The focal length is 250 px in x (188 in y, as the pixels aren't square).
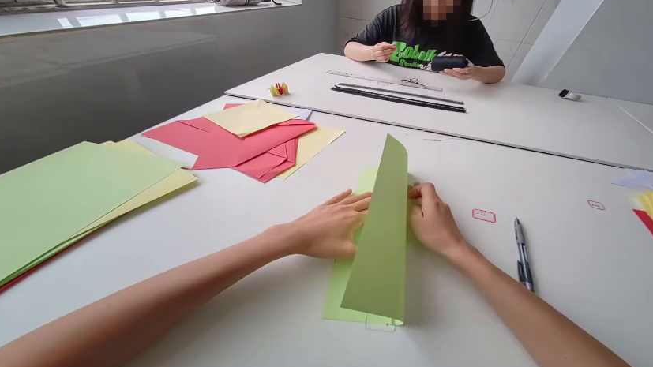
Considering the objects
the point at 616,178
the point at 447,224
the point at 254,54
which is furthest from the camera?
the point at 254,54

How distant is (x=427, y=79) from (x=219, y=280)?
36.37 inches

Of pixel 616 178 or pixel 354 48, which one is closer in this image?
pixel 616 178

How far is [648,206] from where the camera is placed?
0.355 metres

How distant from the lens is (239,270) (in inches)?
12.20

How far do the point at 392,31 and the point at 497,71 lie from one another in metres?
0.455

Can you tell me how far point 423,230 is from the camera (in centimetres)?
31.3

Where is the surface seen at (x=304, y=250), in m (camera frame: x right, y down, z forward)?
(-0.019, 0.099, 0.314)

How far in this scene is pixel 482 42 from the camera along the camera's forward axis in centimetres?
74.3

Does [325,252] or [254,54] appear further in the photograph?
[254,54]

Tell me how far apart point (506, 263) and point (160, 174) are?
0.556m

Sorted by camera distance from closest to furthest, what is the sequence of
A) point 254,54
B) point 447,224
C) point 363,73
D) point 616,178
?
point 447,224, point 616,178, point 363,73, point 254,54

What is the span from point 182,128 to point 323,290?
1.700ft

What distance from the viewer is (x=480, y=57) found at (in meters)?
0.769

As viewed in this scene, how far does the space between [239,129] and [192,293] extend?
0.401m

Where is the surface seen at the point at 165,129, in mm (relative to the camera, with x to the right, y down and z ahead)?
(-323, -154, 602)

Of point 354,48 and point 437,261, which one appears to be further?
point 354,48

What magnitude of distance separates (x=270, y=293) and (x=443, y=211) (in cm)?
23.6

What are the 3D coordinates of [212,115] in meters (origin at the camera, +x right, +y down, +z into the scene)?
(-0.249, -0.211, 0.628)

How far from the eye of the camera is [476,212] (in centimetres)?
37.9

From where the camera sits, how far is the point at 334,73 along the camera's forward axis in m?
0.813

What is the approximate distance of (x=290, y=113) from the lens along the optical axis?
618 millimetres

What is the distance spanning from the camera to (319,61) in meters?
0.918
